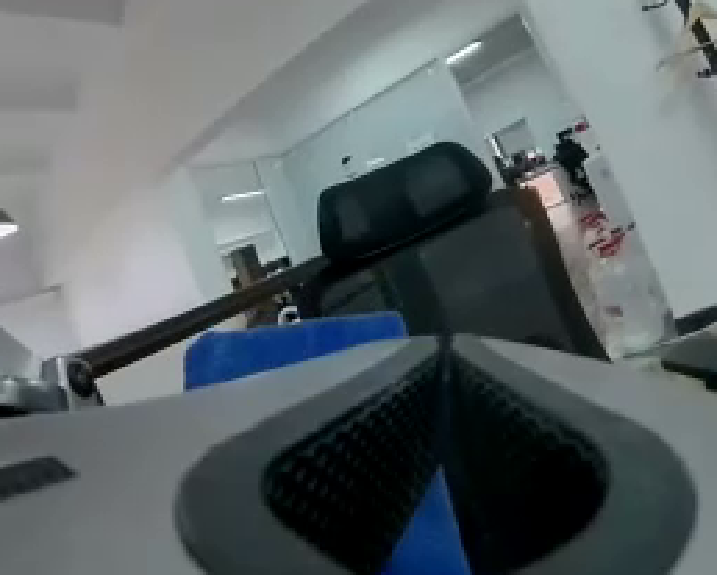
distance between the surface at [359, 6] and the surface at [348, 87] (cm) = 245
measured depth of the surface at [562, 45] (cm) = 147
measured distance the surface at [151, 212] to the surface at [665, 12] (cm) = 433
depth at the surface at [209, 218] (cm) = 455
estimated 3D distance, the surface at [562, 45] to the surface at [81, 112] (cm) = 512
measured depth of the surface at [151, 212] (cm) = 399
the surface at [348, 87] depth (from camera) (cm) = 427
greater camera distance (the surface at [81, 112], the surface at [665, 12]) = surface at [81, 112]
